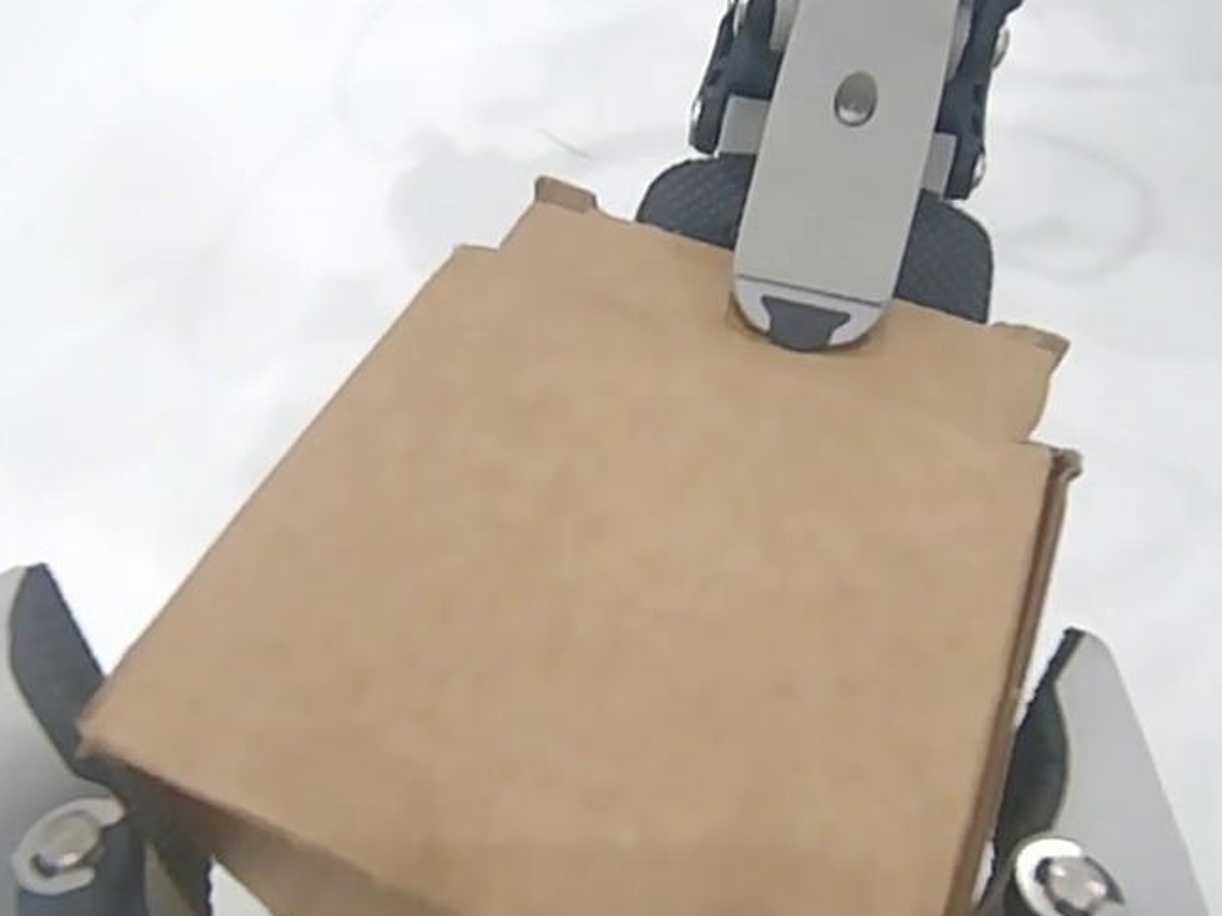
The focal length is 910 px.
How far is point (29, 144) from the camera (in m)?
0.258
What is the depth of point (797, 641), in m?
0.094
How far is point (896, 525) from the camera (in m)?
0.103
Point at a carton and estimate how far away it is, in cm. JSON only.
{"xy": [601, 641], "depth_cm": 9.4}
